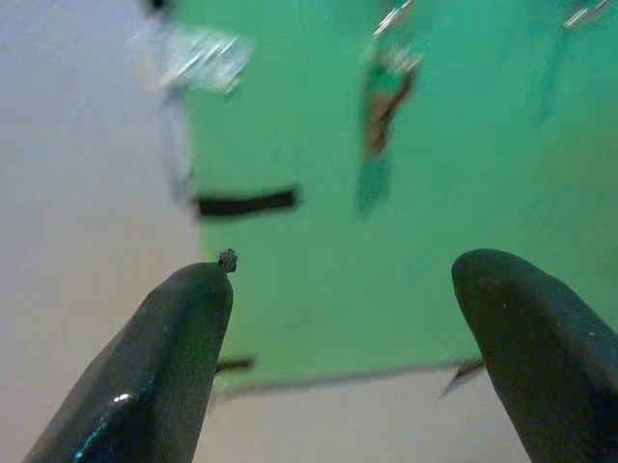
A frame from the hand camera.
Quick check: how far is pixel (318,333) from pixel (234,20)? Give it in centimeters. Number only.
22.8
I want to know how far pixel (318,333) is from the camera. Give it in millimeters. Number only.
314
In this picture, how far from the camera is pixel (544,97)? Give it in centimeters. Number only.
22.2
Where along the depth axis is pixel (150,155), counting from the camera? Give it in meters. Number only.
0.211
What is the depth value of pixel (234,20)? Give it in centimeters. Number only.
17.5
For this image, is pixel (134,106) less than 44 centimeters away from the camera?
yep
